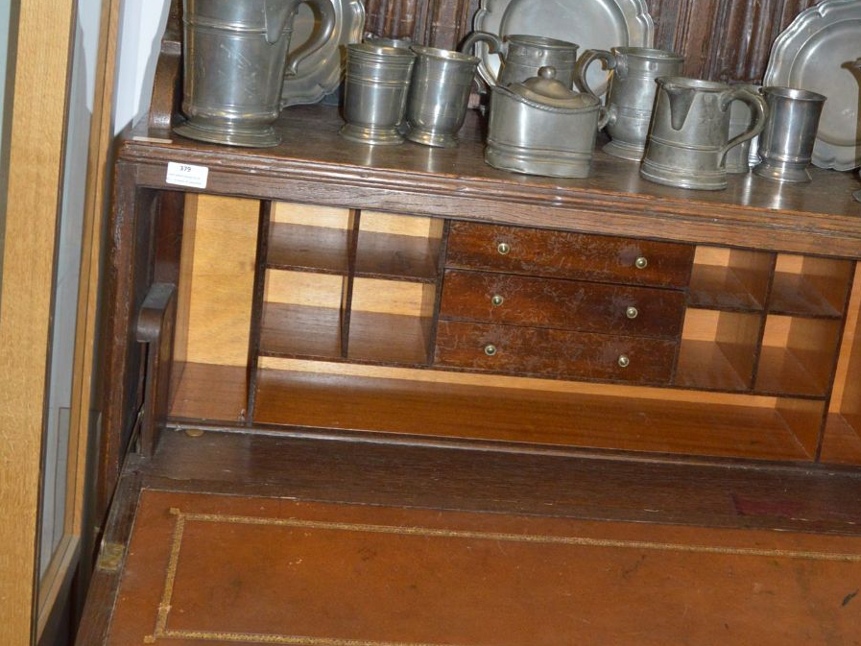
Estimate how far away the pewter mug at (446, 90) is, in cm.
180.1
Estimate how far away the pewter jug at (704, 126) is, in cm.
179.4
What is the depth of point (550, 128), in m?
1.74
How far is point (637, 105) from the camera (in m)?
1.90
